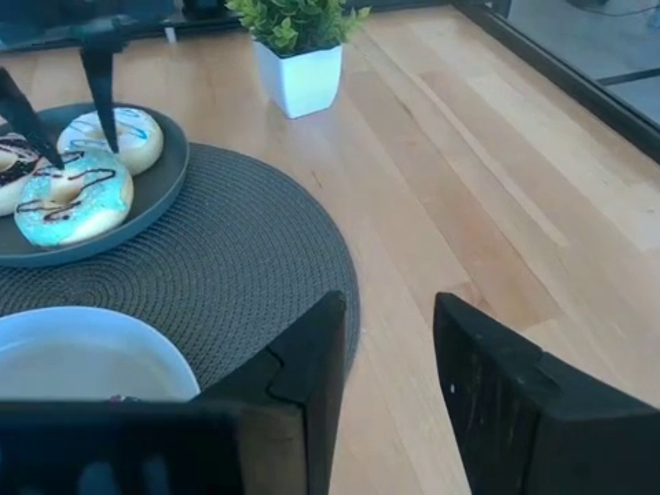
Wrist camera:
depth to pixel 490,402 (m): 0.072
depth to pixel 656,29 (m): 2.839
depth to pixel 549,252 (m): 0.342
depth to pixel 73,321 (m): 0.280
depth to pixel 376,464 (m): 0.239
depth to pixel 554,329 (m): 0.295
